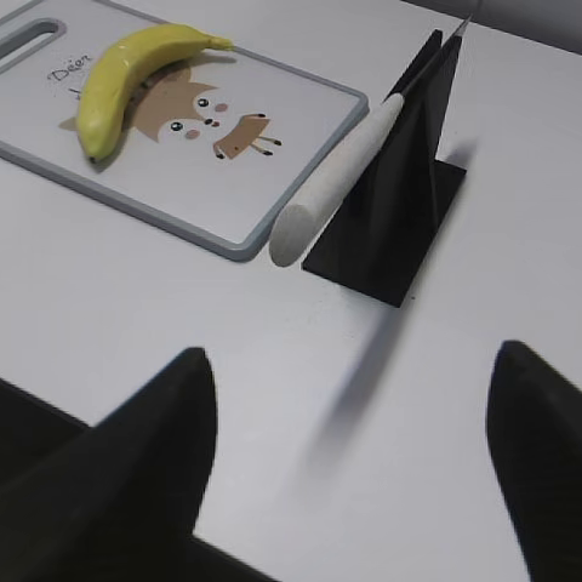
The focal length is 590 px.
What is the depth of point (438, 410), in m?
0.376
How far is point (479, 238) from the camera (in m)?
0.466
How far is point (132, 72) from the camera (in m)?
0.518
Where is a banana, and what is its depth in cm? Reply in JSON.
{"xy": [137, 55], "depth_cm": 52.2}
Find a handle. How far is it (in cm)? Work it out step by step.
Position in the image: (320, 194)
Opposite edges: (320, 165), (350, 189)
Size in the image = √((350 - 320)² + (189 - 165)²) = 38 px
Real size ≈ 1.9 cm
Depth = focal length · real size / size in the image = 590 · 1.9 / 38 = 29.5 cm
